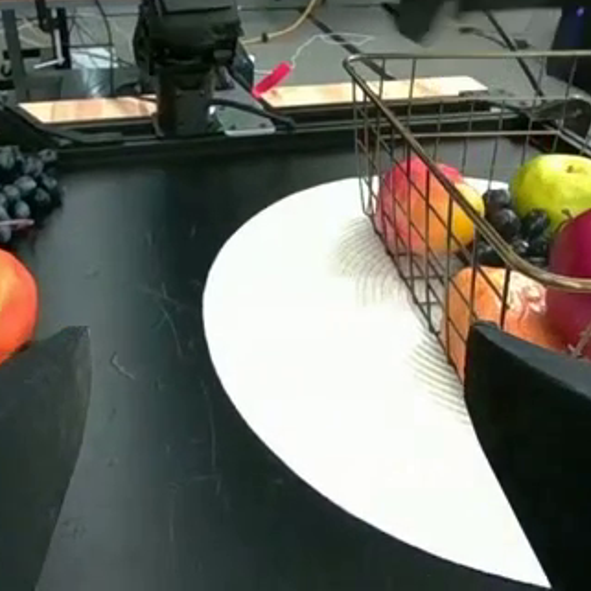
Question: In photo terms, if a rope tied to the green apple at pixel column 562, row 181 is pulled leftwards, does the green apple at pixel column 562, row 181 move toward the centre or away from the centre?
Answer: toward the centre

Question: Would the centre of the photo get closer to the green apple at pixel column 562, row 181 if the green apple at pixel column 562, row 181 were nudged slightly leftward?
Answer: yes

